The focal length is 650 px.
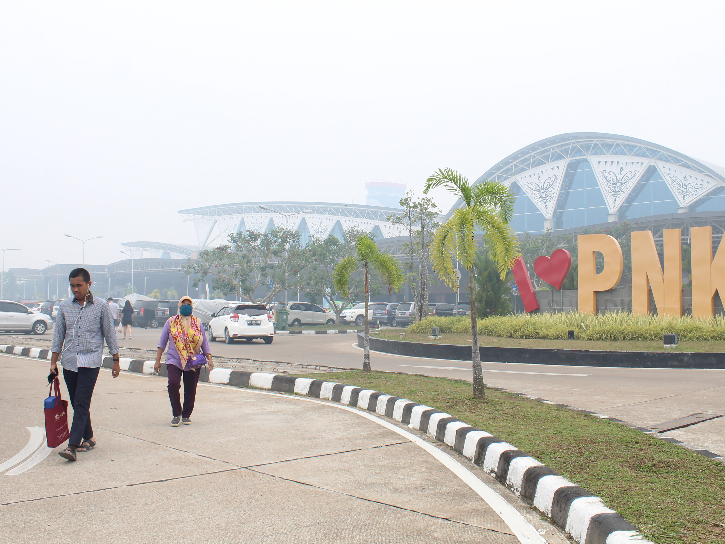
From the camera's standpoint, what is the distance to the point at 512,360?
15.3 meters

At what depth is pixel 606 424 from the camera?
251 inches

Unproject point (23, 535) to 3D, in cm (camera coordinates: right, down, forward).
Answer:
(-180, 140, 350)

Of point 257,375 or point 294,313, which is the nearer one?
point 257,375

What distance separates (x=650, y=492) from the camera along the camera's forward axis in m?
3.90

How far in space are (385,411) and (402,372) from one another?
15.3 feet

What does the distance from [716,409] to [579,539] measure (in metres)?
5.29

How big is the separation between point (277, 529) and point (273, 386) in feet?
22.7

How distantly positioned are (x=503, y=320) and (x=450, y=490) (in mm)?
16226

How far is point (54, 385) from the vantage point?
19.0 ft

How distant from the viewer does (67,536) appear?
137 inches

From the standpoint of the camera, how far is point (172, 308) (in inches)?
1442

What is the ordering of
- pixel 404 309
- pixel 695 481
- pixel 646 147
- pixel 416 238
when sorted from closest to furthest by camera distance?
pixel 695 481, pixel 416 238, pixel 404 309, pixel 646 147

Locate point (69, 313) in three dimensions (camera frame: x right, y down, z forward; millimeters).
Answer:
(-2604, 371, 5835)

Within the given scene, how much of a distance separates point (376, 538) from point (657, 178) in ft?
258

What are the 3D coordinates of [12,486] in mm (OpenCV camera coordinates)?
(-2407, 1473, 4526)

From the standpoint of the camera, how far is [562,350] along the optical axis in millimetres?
14770

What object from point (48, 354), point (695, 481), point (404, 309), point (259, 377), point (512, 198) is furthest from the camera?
point (404, 309)

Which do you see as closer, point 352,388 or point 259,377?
point 352,388

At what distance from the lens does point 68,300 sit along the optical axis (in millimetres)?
5882

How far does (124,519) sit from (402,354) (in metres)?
14.7

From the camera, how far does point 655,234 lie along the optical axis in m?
51.5
